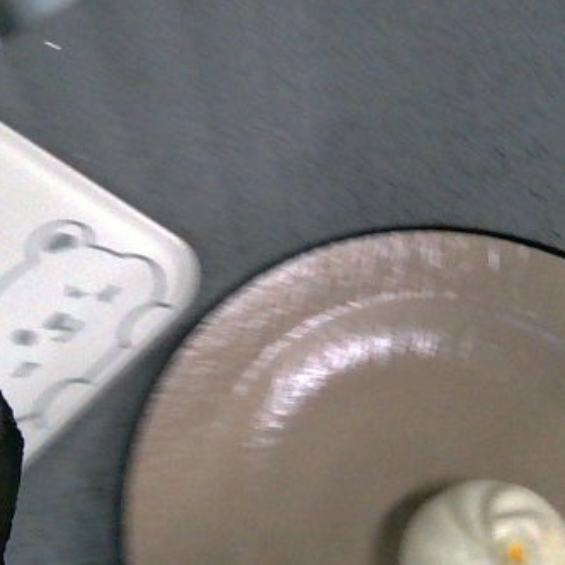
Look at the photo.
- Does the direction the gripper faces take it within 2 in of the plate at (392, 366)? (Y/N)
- N.
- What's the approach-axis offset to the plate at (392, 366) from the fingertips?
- 5.8 in.
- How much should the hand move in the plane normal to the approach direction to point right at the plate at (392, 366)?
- 2.2 in right, 3.8 in down.
